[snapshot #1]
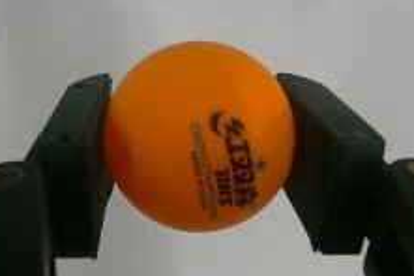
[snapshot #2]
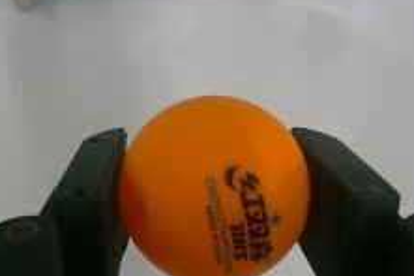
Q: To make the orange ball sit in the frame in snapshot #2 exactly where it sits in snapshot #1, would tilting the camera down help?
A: yes
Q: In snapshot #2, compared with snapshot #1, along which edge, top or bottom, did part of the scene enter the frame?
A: top
